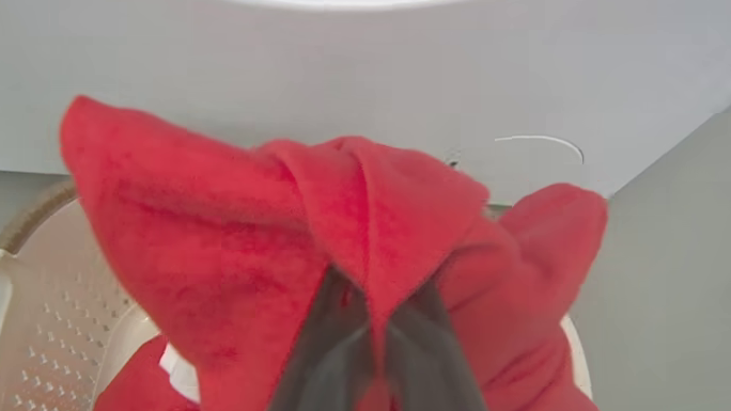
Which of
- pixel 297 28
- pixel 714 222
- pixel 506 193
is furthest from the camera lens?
pixel 714 222

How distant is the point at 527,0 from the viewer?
0.856 ft

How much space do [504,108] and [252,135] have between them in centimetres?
17.1

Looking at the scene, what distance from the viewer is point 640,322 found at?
1.560ft

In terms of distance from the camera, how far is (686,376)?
45.7 centimetres

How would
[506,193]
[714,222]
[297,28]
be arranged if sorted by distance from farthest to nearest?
[714,222], [506,193], [297,28]

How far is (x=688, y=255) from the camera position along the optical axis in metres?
0.519

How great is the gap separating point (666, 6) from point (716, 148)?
41.9cm

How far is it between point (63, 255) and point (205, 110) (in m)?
0.120

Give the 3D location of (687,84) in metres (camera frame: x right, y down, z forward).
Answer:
(0.202, -0.076, 0.319)

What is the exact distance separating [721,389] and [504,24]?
40.5cm

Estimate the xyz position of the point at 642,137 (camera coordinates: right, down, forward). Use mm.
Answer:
(201, -50, 372)

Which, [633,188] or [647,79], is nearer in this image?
[647,79]

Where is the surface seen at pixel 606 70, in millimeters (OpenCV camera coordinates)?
(144, -80, 308)

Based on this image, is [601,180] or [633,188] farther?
[633,188]

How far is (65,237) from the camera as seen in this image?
0.307 m

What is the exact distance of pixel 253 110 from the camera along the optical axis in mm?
343

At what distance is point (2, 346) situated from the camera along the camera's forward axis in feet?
0.893

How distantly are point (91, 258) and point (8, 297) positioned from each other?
60 mm

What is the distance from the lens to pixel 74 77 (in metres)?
0.316

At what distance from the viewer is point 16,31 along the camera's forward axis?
0.285 m

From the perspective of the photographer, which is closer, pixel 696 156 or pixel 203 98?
pixel 203 98

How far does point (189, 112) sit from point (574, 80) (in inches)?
9.57
